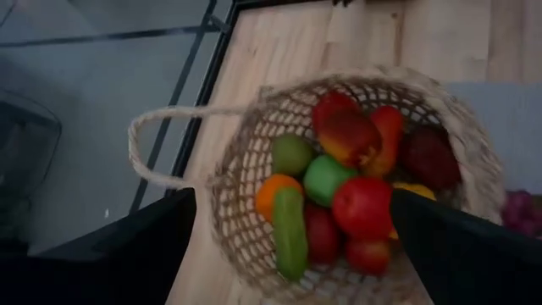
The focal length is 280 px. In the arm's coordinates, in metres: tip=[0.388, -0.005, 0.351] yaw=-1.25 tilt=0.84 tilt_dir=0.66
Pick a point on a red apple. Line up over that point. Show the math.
Red apple: pixel (367, 253)
Spot straight below the gripper: (361, 256)
Offset right in the image ≈ 0.009 m
Offset up in the image ≈ 0.003 m
Image right, in the arm's axes = (cos(yaw), sin(yaw)) = (cos(-1.25), sin(-1.25)) = (0.315, -0.949)
Image up, in the arm's axes = (-sin(yaw), cos(yaw)) = (0.949, 0.315)
Move = offset right × image right + offset up × image up = 0.009 × (0.315, -0.949) + 0.003 × (0.949, 0.315) = (0.006, -0.008) m
Target = tip + move = (0.388, -0.005) + (0.006, -0.008) = (0.394, -0.013) m
Distance to move = √(0.006² + (-0.008)²) = 0.010 m
Already lined up (within 0.02 m)? 0.010 < 0.02, so yes
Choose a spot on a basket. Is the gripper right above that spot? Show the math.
Basket: pixel (251, 244)
Spot straight below the gripper: (361, 256)
Offset right in the image ≈ -0.143 m
Offset up in the image ≈ 0.019 m
Image right, in the arm's axes = (cos(yaw), sin(yaw)) = (cos(-1.25), sin(-1.25)) = (0.315, -0.949)
Image up, in the arm's axes = (-sin(yaw), cos(yaw)) = (0.949, 0.315)
Move = offset right × image right + offset up × image up = -0.143 × (0.315, -0.949) + 0.019 × (0.949, 0.315) = (-0.027, 0.142) m
Target = tip + move = (0.388, -0.005) + (-0.027, 0.142) = (0.361, 0.137) m
Distance to move = √((-0.027)² + 0.142²) = 0.145 m
Lined up (within 0.02 m)? 0.145 ≥ 0.02, so no
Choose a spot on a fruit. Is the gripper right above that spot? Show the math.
Fruit: pixel (279, 181)
Spot straight below the gripper: (361, 256)
Offset right in the image ≈ -0.101 m
Offset up in the image ≈ 0.108 m
Image right, in the arm's axes = (cos(yaw), sin(yaw)) = (cos(-1.25), sin(-1.25)) = (0.315, -0.949)
Image up, in the arm's axes = (-sin(yaw), cos(yaw)) = (0.949, 0.315)
Move = offset right × image right + offset up × image up = -0.101 × (0.315, -0.949) + 0.108 × (0.949, 0.315) = (0.071, 0.130) m
Target = tip + move = (0.388, -0.005) + (0.071, 0.130) = (0.459, 0.125) m
Distance to move = √(0.071² + 0.130²) = 0.148 m
Lined up (within 0.02 m)? 0.148 ≥ 0.02, so no
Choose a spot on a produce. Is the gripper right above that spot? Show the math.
Produce: pixel (289, 232)
Spot straight below the gripper: (361, 256)
Offset right in the image ≈ -0.084 m
Offset up in the image ≈ 0.031 m
Image right, in the arm's axes = (cos(yaw), sin(yaw)) = (cos(-1.25), sin(-1.25)) = (0.315, -0.949)
Image up, in the arm's axes = (-sin(yaw), cos(yaw)) = (0.949, 0.315)
Move = offset right × image right + offset up × image up = -0.084 × (0.315, -0.949) + 0.031 × (0.949, 0.315) = (0.003, 0.089) m
Target = tip + move = (0.388, -0.005) + (0.003, 0.089) = (0.391, 0.084) m
Distance to move = √(0.003² + 0.089²) = 0.089 m
Lined up (within 0.02 m)? 0.089 ≥ 0.02, so no
